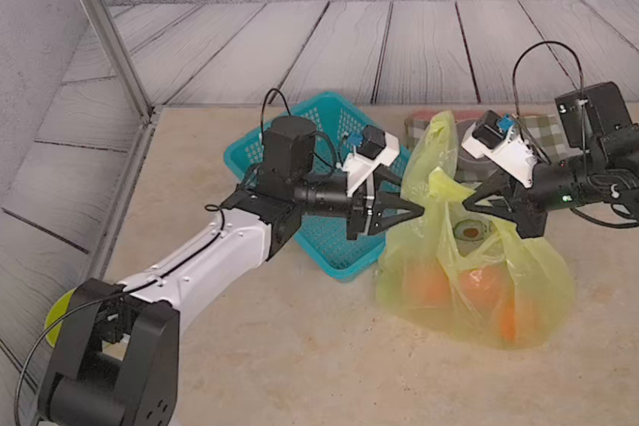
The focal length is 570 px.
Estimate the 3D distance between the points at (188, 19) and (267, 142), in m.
0.549
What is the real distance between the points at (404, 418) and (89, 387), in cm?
49.3
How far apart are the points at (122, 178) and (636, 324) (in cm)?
100.8
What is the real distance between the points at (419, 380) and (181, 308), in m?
0.485
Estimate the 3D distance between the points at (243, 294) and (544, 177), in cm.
56.2
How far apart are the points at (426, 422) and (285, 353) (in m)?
0.239
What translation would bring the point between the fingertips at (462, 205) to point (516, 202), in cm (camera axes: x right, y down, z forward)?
4.5, -1.3, -9.9
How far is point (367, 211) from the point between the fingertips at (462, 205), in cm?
12.1
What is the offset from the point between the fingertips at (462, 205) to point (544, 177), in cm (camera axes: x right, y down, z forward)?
8.0, -4.1, -8.5
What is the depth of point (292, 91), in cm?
124.2
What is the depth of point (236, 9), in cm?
109.1
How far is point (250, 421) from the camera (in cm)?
82.9
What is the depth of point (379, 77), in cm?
121.6
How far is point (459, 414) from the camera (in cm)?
83.3
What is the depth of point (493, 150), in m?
0.638
